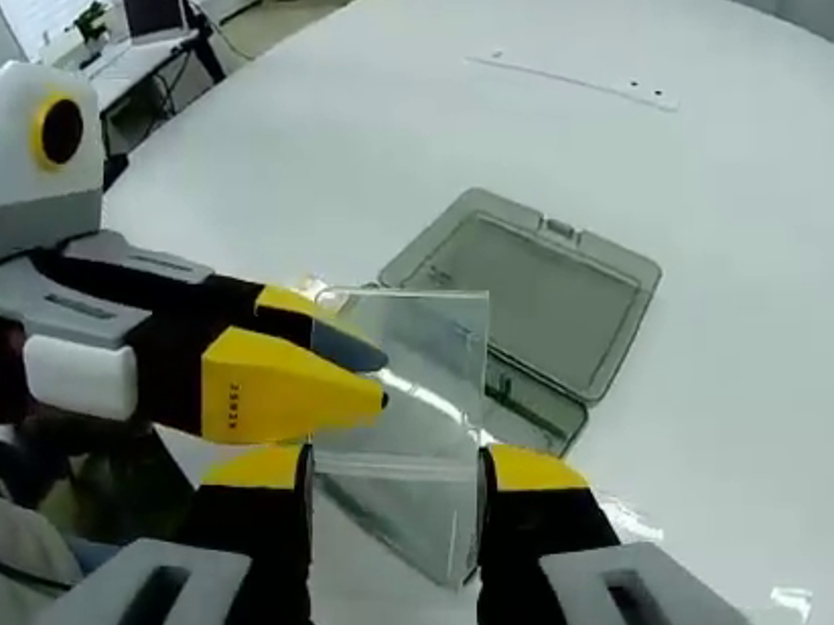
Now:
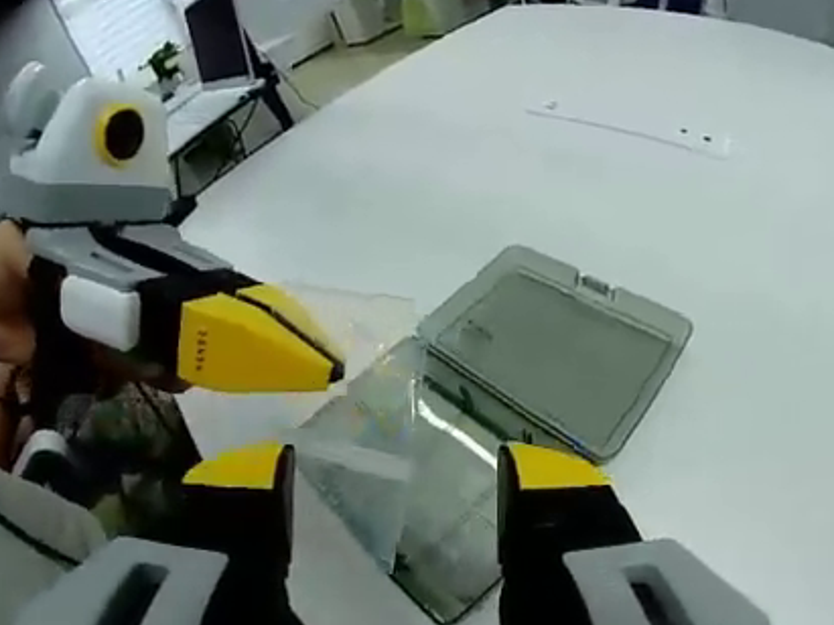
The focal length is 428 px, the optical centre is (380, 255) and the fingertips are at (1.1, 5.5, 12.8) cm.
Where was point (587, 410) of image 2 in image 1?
[564, 352]
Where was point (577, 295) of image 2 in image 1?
[541, 239]
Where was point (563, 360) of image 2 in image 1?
[532, 303]
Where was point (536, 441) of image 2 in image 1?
[514, 393]
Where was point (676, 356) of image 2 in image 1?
[647, 300]
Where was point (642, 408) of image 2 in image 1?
[620, 353]
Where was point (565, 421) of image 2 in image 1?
[542, 362]
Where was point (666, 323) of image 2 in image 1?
[634, 268]
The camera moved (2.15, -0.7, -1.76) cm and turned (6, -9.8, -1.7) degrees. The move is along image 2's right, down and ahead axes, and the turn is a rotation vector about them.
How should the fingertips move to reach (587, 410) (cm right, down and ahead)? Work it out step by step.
Same point in image 1: (564, 352)
Lens distortion: too large to triangulate
Depth ≈ 22.2 cm
Right of the camera ≈ 12.3 cm
Down from the camera ≈ 9.3 cm
From the fingertips = (right, down, depth) - fingertips = (12.3, 9.3, 22.2) - (1.1, 5.5, 12.8) = (11.2, 3.8, 9.4) cm
Would the fingertips close on that exact spot? no
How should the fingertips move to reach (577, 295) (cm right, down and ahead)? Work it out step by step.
Same point in image 1: (541, 239)
Lens distortion: too large to triangulate
Depth ≈ 29.2 cm
Right of the camera ≈ 14.5 cm
Down from the camera ≈ 2.9 cm
From the fingertips = (right, down, depth) - fingertips = (14.5, 2.9, 29.2) - (1.1, 5.5, 12.8) = (13.4, -2.6, 16.4) cm
Would the fingertips close on that exact spot? no
